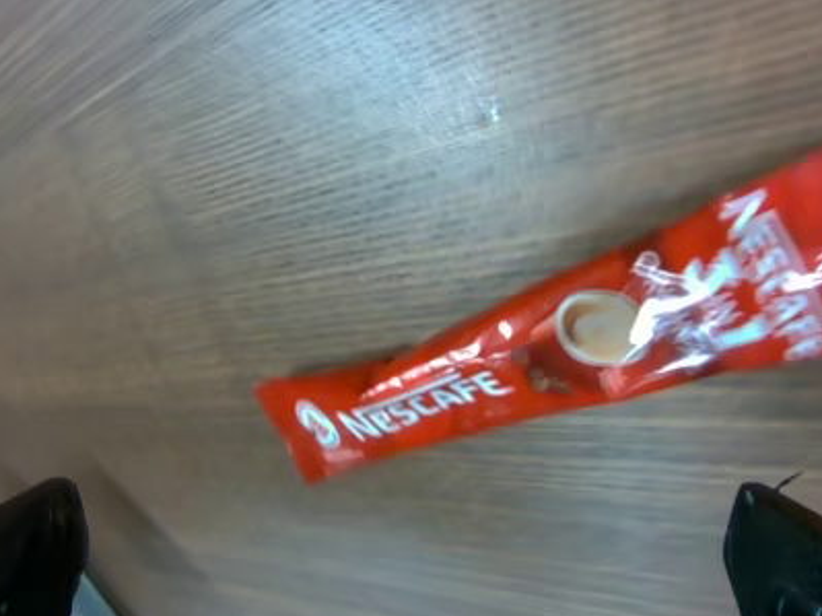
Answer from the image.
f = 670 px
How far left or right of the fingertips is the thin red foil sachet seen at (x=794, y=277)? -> 6.7 cm right
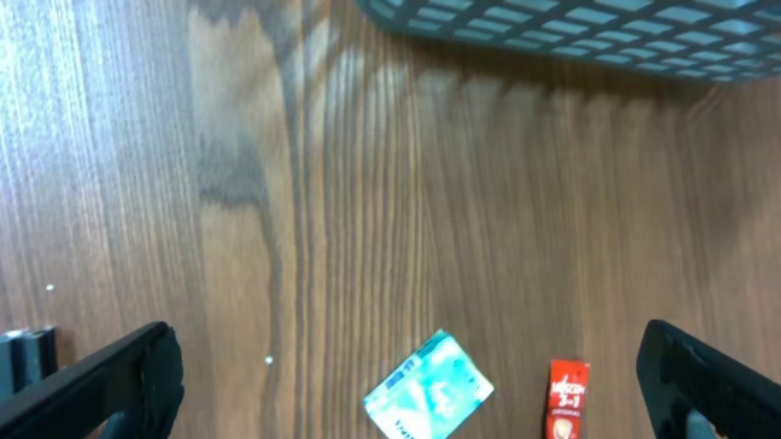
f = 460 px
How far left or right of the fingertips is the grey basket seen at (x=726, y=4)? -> 14.5 cm right
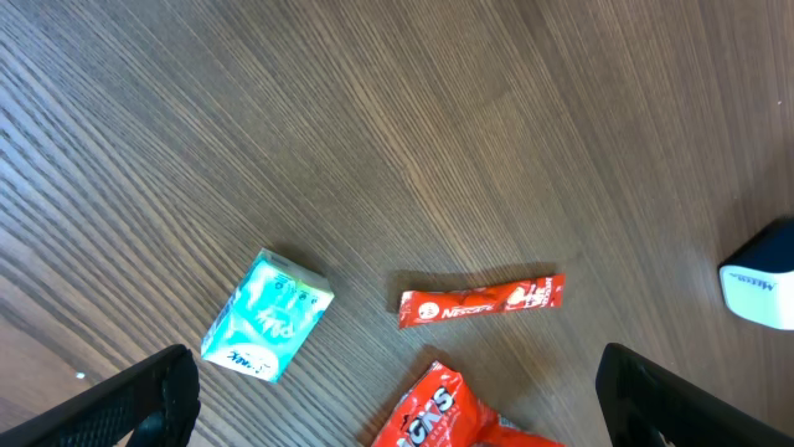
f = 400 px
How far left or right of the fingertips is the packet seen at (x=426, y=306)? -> 2.1 cm right
